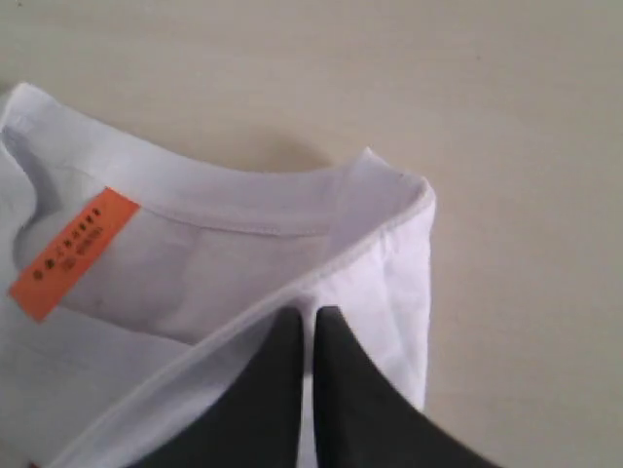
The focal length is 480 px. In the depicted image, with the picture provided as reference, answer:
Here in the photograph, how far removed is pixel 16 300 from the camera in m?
0.18

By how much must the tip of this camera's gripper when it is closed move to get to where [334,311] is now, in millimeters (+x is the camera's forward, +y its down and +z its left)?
(-6, -9, -6)

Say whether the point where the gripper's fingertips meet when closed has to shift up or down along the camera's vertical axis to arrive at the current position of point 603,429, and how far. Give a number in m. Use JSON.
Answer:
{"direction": "down", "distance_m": 0.030}

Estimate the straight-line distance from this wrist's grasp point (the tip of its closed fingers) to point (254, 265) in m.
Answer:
0.05

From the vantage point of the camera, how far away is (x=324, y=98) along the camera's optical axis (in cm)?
18.4

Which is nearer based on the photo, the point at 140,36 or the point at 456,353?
the point at 456,353

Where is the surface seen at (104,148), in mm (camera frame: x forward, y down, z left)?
(193, -26, 82)

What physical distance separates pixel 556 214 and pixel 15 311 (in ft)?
0.63

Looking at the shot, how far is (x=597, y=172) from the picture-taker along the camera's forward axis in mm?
154

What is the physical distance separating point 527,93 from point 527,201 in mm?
38

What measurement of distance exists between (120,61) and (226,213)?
97 mm

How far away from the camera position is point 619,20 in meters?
0.16

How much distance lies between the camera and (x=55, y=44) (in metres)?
0.23

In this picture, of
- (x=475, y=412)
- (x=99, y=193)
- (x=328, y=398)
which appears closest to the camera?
(x=328, y=398)

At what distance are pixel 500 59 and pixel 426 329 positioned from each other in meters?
0.10

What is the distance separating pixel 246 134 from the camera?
7.48 inches

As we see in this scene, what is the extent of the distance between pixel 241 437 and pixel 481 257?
0.11m

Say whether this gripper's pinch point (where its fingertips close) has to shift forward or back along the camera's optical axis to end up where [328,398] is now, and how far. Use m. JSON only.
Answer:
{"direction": "back", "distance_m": 0.042}

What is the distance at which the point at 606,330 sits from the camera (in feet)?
0.47

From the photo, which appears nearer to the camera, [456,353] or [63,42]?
[456,353]

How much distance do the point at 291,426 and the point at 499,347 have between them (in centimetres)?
10.1

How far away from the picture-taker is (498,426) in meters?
0.14

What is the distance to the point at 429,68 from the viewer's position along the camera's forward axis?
0.578 ft

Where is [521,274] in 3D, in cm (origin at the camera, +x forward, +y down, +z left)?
(15.3, 1.9, -6.7)

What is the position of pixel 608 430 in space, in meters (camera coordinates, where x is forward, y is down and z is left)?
(0.138, 0.062, -0.086)

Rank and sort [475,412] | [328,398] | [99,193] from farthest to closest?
1. [99,193]
2. [475,412]
3. [328,398]

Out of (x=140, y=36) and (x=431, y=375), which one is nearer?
(x=431, y=375)
